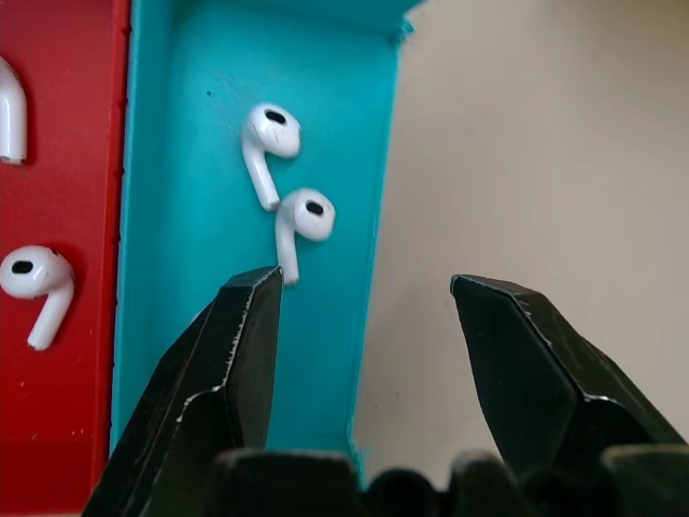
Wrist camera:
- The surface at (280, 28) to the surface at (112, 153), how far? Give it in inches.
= 2.6
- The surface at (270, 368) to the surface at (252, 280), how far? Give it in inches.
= 0.8
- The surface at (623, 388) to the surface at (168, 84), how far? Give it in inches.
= 5.2
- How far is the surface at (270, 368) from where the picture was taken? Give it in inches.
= 3.7
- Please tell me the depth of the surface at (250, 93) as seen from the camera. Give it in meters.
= 0.131
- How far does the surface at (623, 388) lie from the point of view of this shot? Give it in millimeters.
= 61
